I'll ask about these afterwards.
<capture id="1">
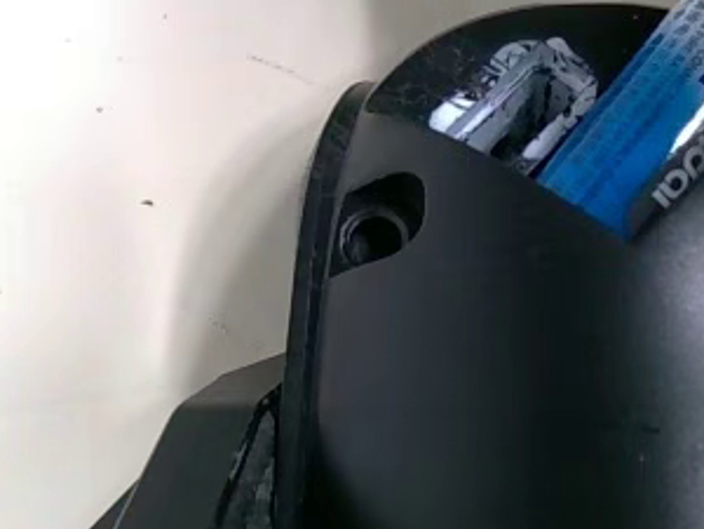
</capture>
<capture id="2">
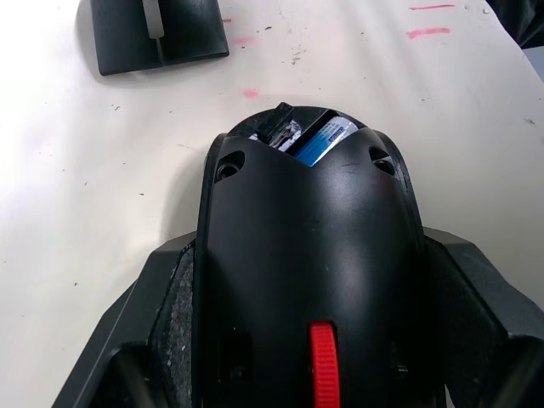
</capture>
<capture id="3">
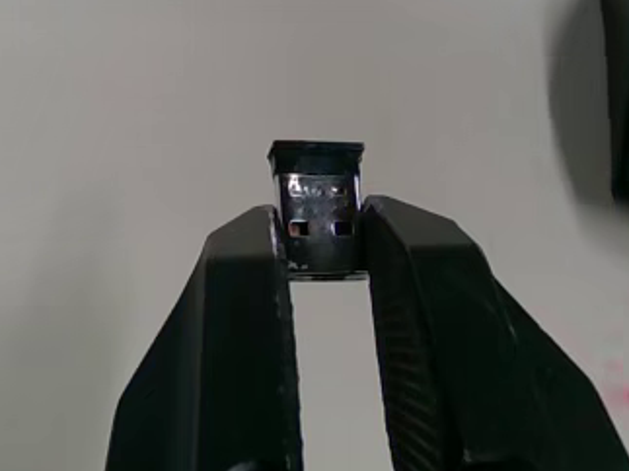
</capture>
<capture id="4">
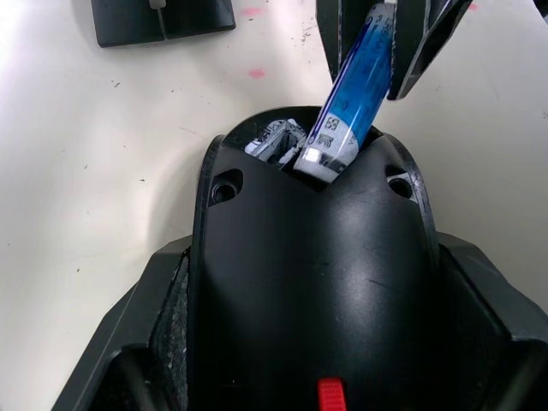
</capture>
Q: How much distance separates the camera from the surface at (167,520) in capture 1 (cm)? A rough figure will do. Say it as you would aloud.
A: seven centimetres
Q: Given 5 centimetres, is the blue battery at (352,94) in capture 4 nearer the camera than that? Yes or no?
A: no
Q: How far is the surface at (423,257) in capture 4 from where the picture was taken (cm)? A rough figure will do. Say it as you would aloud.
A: eight centimetres
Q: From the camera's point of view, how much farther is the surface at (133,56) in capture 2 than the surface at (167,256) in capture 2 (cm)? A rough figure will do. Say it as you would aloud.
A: six centimetres
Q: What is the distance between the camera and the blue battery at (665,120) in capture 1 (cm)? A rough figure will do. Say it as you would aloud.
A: eight centimetres
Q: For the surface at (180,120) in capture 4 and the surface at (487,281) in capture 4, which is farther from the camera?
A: the surface at (180,120) in capture 4
